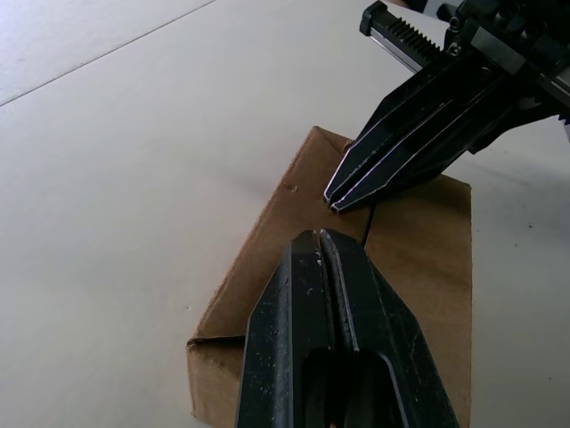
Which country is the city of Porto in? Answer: Porto is in Portugal.
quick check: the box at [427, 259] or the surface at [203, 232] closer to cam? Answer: the box at [427, 259]
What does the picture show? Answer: Two black robot grippers are positioned over a brown box on a pale surface.
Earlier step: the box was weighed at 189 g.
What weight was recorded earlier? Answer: 189 g
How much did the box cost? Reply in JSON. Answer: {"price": null, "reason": "can't tell from the photo"}
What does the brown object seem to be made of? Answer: Cardboard
